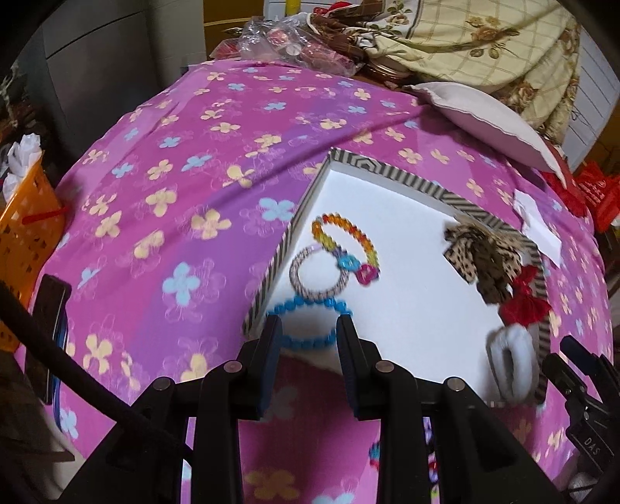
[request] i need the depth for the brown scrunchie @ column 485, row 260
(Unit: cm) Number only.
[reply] 22.6
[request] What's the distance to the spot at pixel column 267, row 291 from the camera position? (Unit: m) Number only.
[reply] 0.189
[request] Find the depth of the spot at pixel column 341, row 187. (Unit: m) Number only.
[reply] 0.278
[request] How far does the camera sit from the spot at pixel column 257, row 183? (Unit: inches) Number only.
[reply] 10.4
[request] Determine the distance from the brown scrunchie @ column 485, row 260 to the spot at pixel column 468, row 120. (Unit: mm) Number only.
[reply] 309
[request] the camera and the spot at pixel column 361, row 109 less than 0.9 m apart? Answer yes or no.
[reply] Yes
